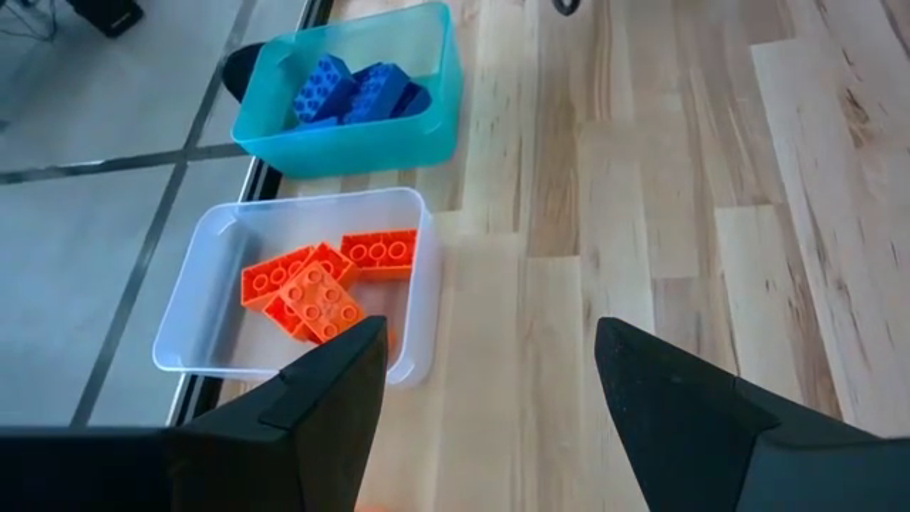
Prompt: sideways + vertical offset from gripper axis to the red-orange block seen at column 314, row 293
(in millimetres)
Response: 101 mm to the left and 63 mm down.

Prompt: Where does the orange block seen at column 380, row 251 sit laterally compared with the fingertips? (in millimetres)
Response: 69 mm to the left.

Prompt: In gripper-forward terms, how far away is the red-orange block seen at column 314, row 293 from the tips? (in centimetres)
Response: Roughly 16.7 cm.

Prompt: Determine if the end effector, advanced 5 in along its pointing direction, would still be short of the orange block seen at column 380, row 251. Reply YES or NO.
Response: YES.

